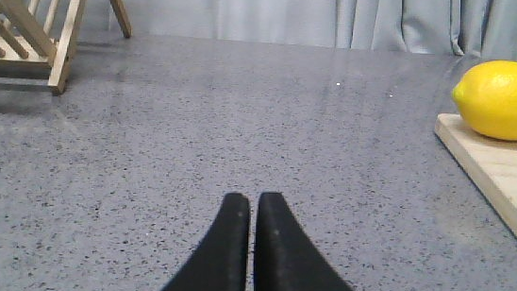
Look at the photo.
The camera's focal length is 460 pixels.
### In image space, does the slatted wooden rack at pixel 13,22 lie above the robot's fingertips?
Yes.

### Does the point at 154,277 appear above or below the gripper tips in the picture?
Below.

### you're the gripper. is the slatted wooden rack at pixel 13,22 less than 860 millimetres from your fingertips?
Yes.

